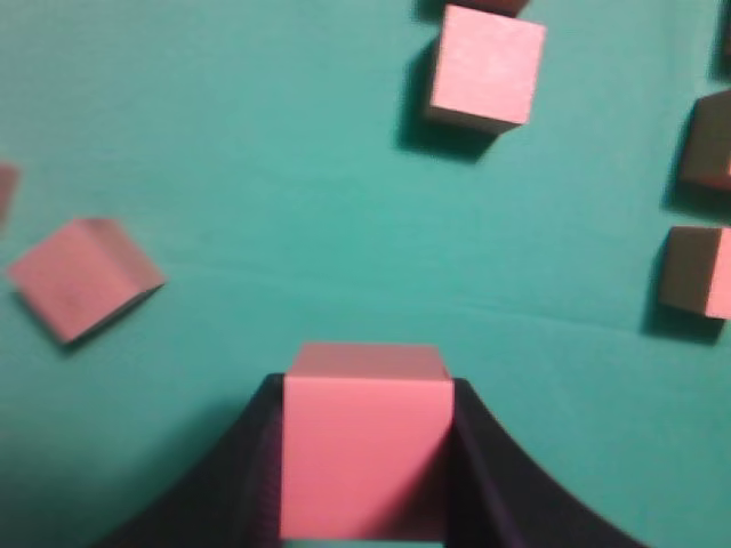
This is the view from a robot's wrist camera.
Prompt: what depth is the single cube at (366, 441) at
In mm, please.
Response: 97

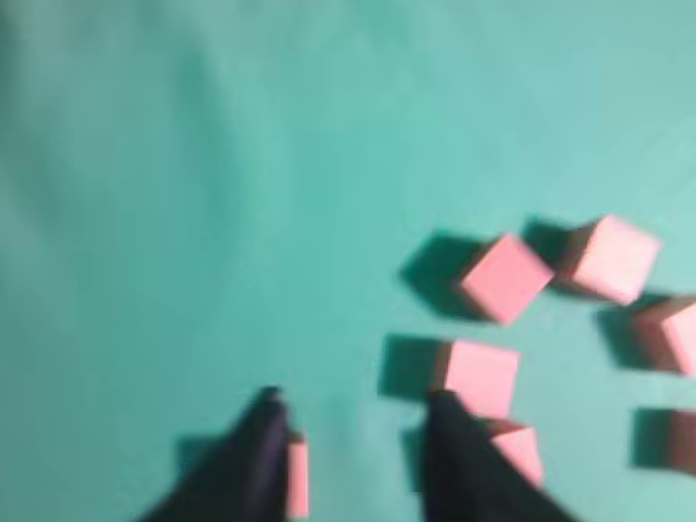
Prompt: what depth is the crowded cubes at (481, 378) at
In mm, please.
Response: 270

